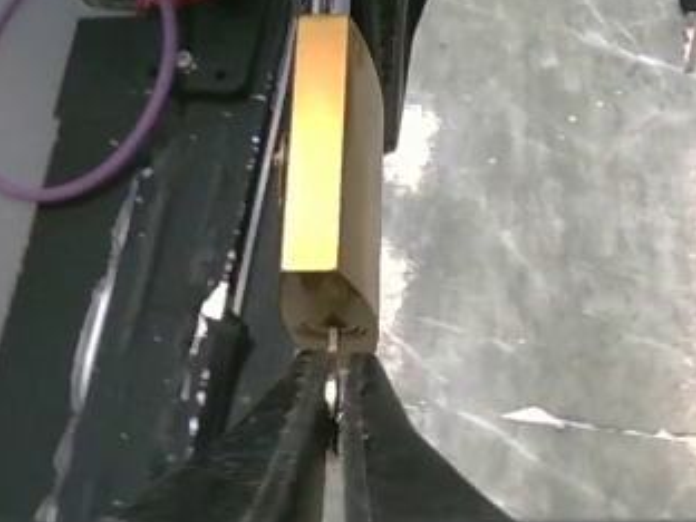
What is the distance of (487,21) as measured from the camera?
46.0cm

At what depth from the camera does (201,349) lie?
433mm

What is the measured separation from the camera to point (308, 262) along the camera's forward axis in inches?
5.05

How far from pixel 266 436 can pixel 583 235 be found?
329mm

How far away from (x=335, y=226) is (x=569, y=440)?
28.2 cm

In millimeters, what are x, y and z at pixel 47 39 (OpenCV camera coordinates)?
(-176, -130, 518)

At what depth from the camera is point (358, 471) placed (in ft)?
0.306

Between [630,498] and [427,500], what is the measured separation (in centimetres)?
31.4

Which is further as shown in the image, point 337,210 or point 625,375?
point 625,375

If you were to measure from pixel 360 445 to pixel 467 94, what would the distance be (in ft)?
1.204

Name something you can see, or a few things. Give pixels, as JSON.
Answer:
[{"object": "small key", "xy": [331, 389]}]

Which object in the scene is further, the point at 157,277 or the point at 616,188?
the point at 157,277

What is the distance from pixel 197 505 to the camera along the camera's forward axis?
0.084 metres

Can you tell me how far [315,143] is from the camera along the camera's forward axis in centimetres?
13.5

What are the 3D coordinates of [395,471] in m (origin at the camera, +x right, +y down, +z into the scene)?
(0.005, 0.022, 0.092)

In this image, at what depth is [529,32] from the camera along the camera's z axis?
0.452 metres

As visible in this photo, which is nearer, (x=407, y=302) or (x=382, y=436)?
(x=382, y=436)

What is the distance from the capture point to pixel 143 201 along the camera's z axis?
1.528ft
